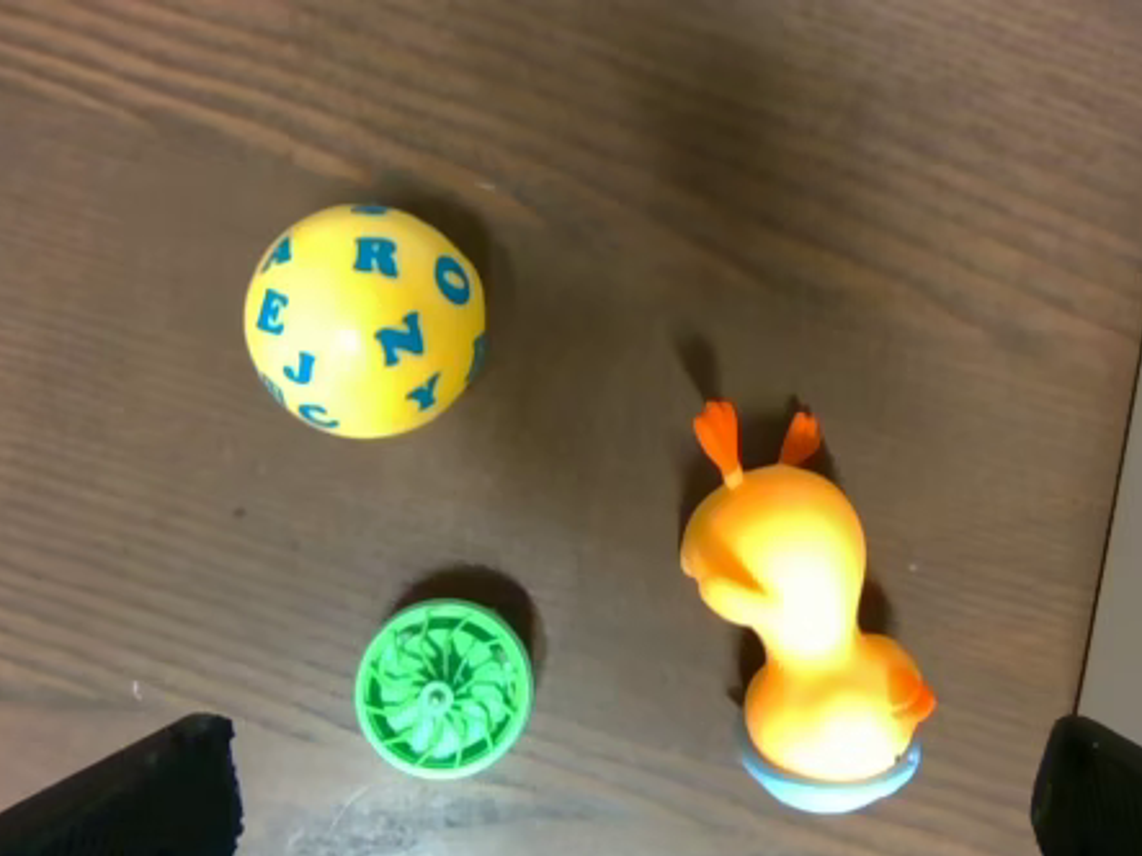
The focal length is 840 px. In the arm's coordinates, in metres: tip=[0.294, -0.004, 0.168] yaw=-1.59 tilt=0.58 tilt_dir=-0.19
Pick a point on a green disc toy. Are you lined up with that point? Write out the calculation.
Green disc toy: pixel (444, 679)
Going straight down, the gripper lands at: (558, 633)
Offset right in the image ≈ -0.034 m
Offset up in the image ≈ -0.011 m
Image right, in the arm's axes = (cos(yaw), sin(yaw)) = (cos(-1.59), sin(-1.59)) = (-0.019, -1.000)
Image up, in the arm's axes = (-sin(yaw), cos(yaw)) = (1.000, -0.019)
Move = offset right × image right + offset up × image up = -0.034 × (-0.019, -1.000) + (-0.011) × (1.000, -0.019) = (-0.010, 0.034) m
Target = tip + move = (0.294, -0.004) + (-0.010, 0.034) = (0.284, 0.030) m
Distance to move = √((-0.010)² + 0.034²) = 0.035 m
Lined up (within 0.02 m)? 0.035 ≥ 0.02, so no
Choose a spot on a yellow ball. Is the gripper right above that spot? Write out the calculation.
Yellow ball: pixel (364, 295)
Going straight down, the gripper lands at: (558, 633)
Offset right in the image ≈ -0.053 m
Offset up in the image ≈ 0.090 m
Image right, in the arm's axes = (cos(yaw), sin(yaw)) = (cos(-1.59), sin(-1.59)) = (-0.019, -1.000)
Image up, in the arm's axes = (-sin(yaw), cos(yaw)) = (1.000, -0.019)
Move = offset right × image right + offset up × image up = -0.053 × (-0.019, -1.000) + 0.090 × (1.000, -0.019) = (0.091, 0.051) m
Target = tip + move = (0.294, -0.004) + (0.091, 0.051) = (0.385, 0.047) m
Distance to move = √(0.091² + 0.051²) = 0.104 m
Lined up (within 0.02 m)? 0.104 ≥ 0.02, so no
